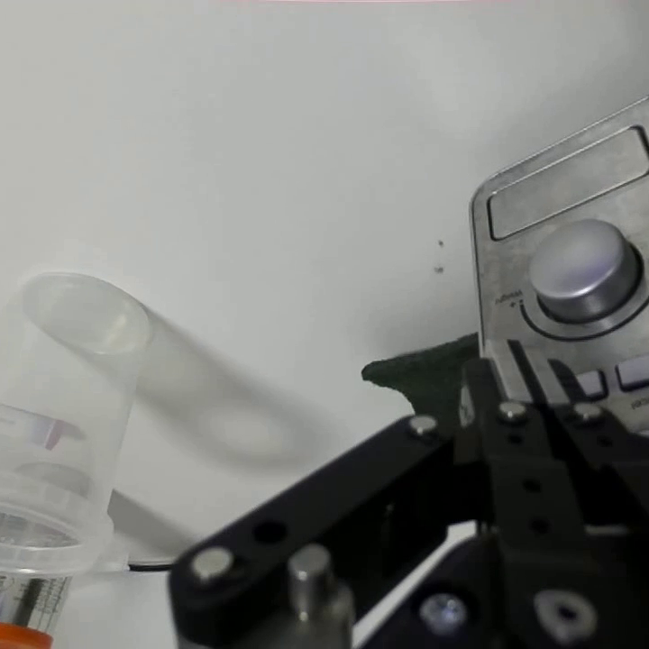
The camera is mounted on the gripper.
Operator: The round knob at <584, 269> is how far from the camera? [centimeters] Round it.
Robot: 18 cm
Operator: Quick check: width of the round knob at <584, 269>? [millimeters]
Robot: 31 mm
